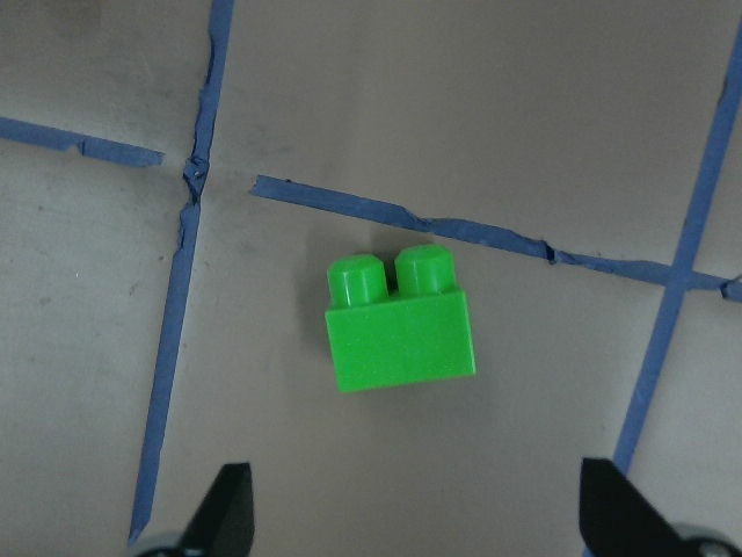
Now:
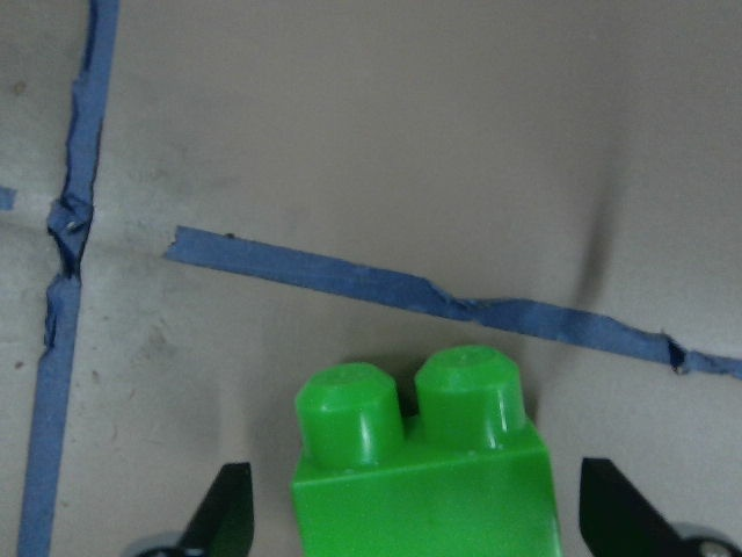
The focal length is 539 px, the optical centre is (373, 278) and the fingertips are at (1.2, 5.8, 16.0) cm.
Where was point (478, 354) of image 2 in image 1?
[431, 247]
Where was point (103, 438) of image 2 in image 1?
[210, 303]
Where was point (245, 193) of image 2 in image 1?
[297, 155]
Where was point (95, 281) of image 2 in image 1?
[208, 207]
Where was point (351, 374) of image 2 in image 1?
[358, 258]
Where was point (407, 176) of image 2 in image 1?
[391, 146]
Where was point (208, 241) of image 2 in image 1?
[275, 184]
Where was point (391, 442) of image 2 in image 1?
[380, 293]
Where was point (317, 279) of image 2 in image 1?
[338, 206]
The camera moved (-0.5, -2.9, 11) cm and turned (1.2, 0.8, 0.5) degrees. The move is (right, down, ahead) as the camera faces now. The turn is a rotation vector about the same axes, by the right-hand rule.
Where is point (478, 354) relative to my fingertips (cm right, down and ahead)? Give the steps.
Match in image 1: (431, 247)
Lens distortion: small
With the camera's turn undone = (431, 247) rotated by (-1.2, -0.8, -0.5) degrees = (423, 258)
Disparity in y = 258 − 354 = -96 px
Pixels from centre = 258 − 278 = -20 px
Depth = (focal length × move down − pixels from centre × move ahead) / disparity = (539 × (-2.9) − (-20) × 11) / (-96) = (-1563.1 − (-220)) / (-96) = -1343.1 / (-96) = 14.0 cm
Right of the camera = (x − centre x) × depth / focal length = (478 − 373) × 14.0 / 539 = 2.7 cm
Down from the camera = (y − centre y) × depth / focal length = (354 − 278) × 14.0 / 539 = 2.0 cm
Offset = (right, down, depth) − fingertips = (2.7, 2.0, 14.0) − (1.2, 5.8, 16.0) = (1.5, -3.8, -2.0) cm
If I closed now, would that point be between the fingertips? no
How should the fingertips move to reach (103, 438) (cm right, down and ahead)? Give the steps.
Match in image 1: (210, 303)
Lens distortion: small
With the camera's turn undone = (210, 303) rotated by (-1.2, -0.8, -0.5) degrees = (202, 316)
Disparity in y = 316 − 438 = -122 px
Pixels from centre = 316 − 278 = 38 px
Depth = (focal length × move down − pixels from centre × move ahead) / disparity = (539 × (-2.9) − 38 × 11) / (-122) = (-1563.1 − 418) / (-122) = -1981.1 / (-122) = 16.2 cm
Right of the camera = (x − centre x) × depth / focal length = (103 − 373) × 16.2 / 539 = -8.1 cm
Down from the camera = (y − centre y) × depth / focal length = (438 − 278) × 16.2 / 539 = 4.8 cm
Offset = (right, down, depth) − fingertips = (-8.1, 4.8, 16.2) − (1.2, 5.8, 16.0) = (-9.3, -1.0, 0.2) cm
If I closed now, would that point be between the fingertips? no
